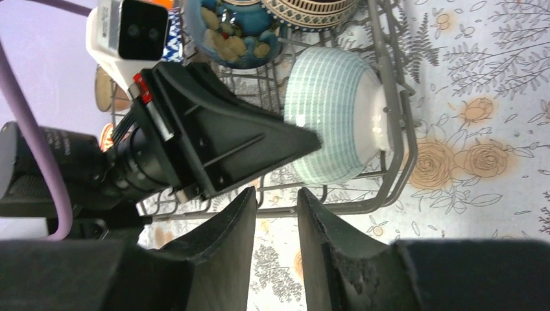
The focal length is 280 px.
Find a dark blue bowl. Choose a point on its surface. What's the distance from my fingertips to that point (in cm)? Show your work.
Where the fingertips would meet: pixel (276, 193), depth ≈ 14.9 cm
Dark blue bowl: pixel (235, 32), depth ≈ 27.3 cm
Ahead = object depth - fingertip depth = 27.3 - 14.9 = 12.4 cm
Right of the fingertips ≈ -4.0 cm
Down from the fingertips ≈ -14.2 cm
Total distance = sqrt(ahead^2 + right^2 + down^2) = sqrt(12.4^2 + (-4.0)^2 + (-14.2)^2) = 19.3 cm
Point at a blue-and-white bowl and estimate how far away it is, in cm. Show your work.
Pixel: (334, 100)
Edge pixels: (328, 48), (343, 182)
Span in the image = sqrt((343 - 328)^2 + (182 - 48)^2) = 135 px
Actual span ≈ 9.4 cm
Depth = focal length * actual span / span in the image = 280 * 9.4 / 135 = 19.5 cm
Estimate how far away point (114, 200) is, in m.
0.242
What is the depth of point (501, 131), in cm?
20.9
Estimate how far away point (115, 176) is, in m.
0.230
